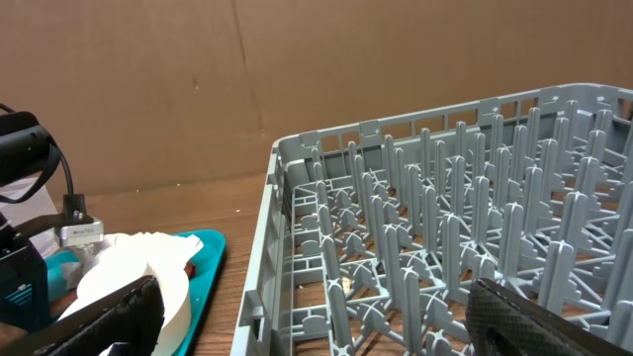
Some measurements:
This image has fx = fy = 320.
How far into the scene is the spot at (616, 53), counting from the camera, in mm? Around 527mm.
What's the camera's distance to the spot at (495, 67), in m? Around 0.546m.
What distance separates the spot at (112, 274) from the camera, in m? Around 0.287m.
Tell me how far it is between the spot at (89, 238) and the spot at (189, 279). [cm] Around 12.6cm.
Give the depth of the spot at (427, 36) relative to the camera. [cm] Around 52.9cm.
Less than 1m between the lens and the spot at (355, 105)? Yes.
